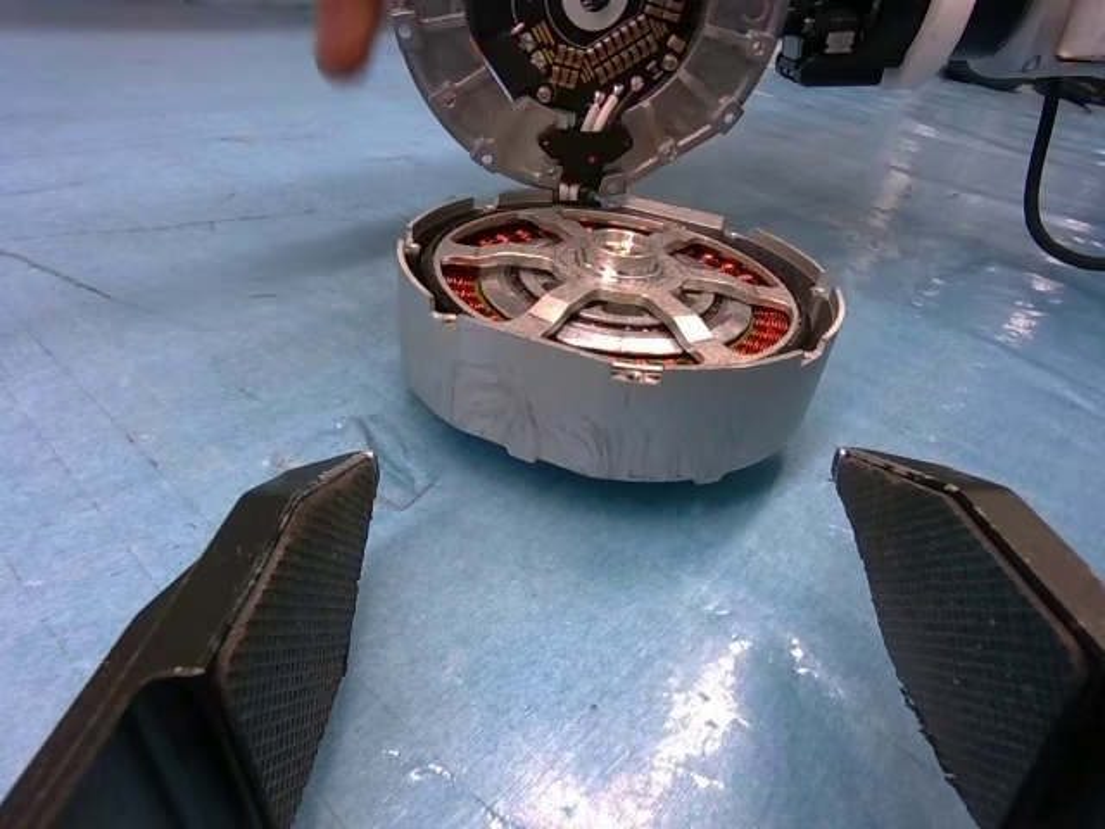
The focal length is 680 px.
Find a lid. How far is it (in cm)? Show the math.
Pixel: (574, 95)
Edges: (427, 100), (743, 100)
Size in the image = 743 − 427 = 316 px
Physical size ≈ 7.3 cm
Depth = focal length × physical size ÷ size in the image = 680 × 7.3 ÷ 316 = 15.7 cm
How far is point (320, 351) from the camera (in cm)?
15.5
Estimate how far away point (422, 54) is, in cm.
14.7
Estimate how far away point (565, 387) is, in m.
0.107
